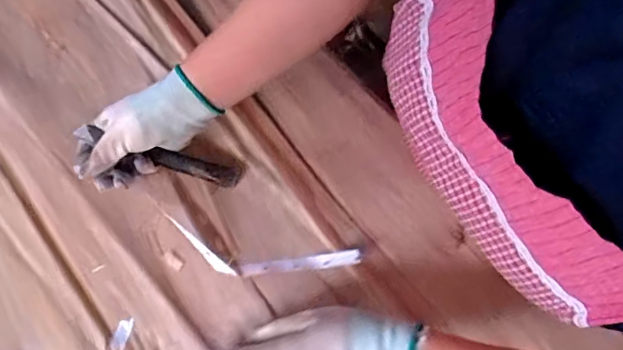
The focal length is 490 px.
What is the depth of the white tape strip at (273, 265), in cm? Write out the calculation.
Endpoints: (156, 206), (362, 256)
Real size ≈ 21.8 cm
Size in the image = sqrt((362 - 156)^2 + (256 - 206)^2) = 212 px
Distance = focal length * real size / size in the image = 490 * 21.8 / 212 = 50.4 cm
